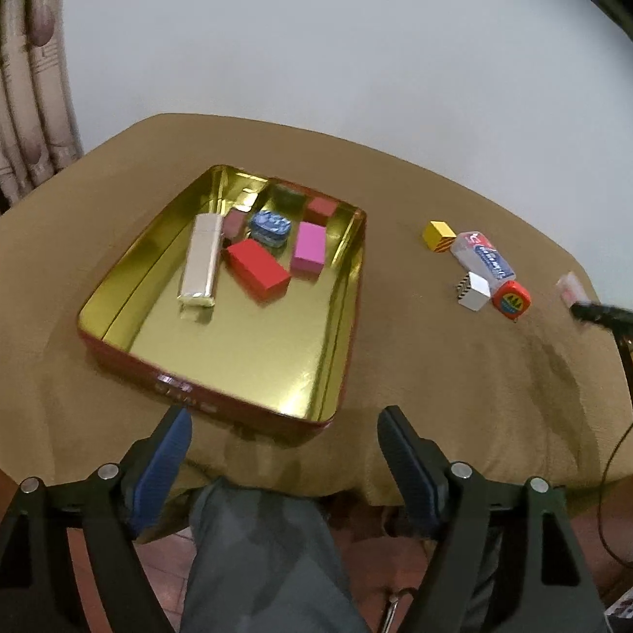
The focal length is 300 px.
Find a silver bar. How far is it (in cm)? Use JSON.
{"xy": [202, 261], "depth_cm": 23.9}
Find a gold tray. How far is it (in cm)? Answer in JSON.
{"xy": [238, 350], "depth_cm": 23.3}
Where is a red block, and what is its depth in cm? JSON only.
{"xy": [258, 268], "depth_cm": 25.3}
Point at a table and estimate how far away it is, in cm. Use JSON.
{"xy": [434, 370], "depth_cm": 24.9}
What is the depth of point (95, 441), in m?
0.169
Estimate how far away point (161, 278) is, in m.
0.253
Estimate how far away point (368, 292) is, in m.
0.289
